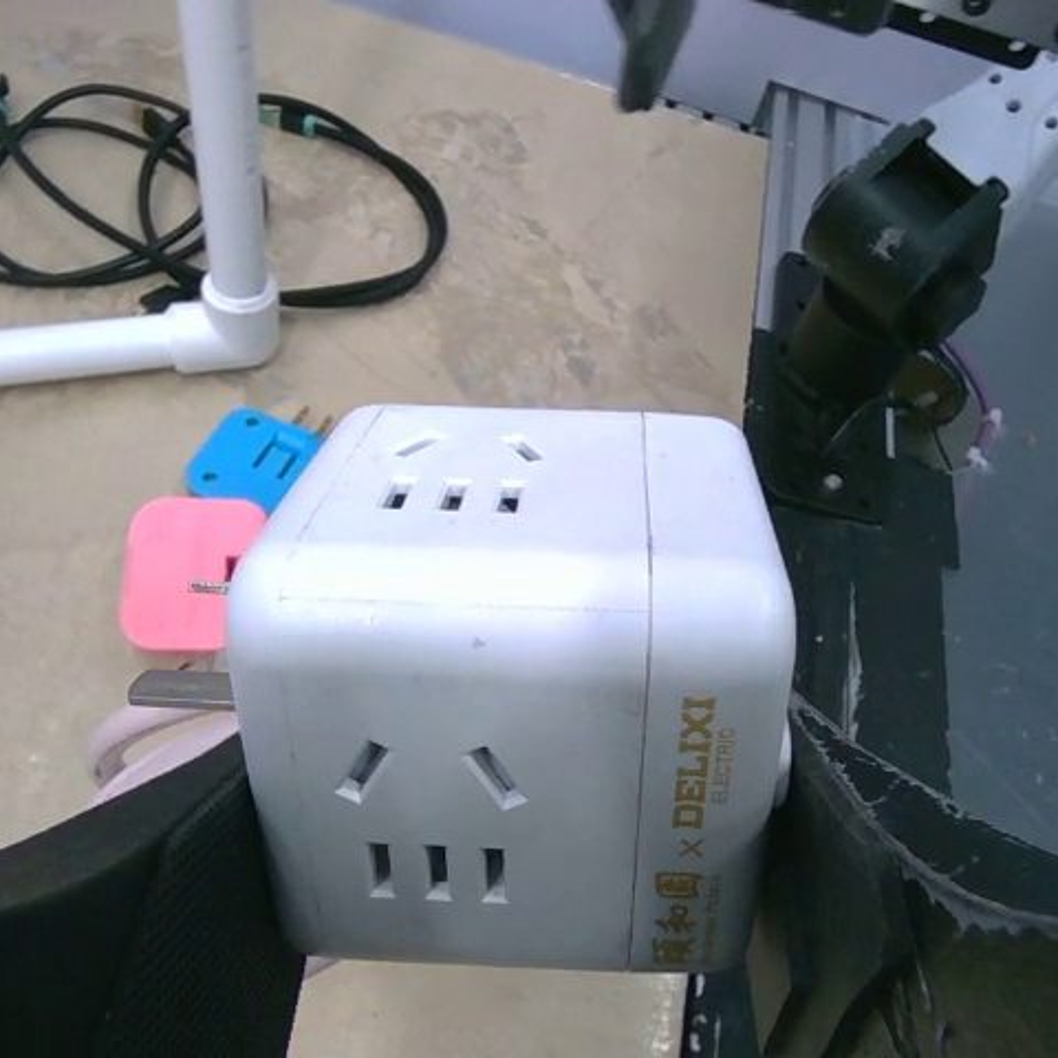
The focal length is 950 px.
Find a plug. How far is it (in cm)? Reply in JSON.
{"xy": [514, 616], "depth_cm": 9.0}
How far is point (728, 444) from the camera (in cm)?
12.2
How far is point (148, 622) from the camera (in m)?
0.376
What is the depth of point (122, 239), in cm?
47.3
